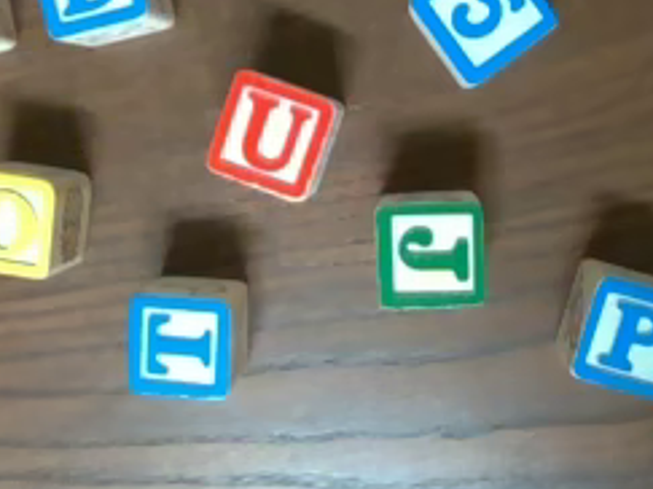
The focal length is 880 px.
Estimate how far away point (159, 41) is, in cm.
27.6
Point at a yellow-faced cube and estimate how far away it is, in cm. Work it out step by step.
Location: (20, 235)
Endpoints: (14, 276), (28, 164)
Span in the image = √((28 − 14)² + (276 − 164)²) = 113 px
True span ≈ 3.4 cm
Distance from the camera = focal length × true span ÷ span in the image = 880 × 3.4 ÷ 113 = 26.5 cm
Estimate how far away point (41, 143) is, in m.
0.284
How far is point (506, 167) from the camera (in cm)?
26.9
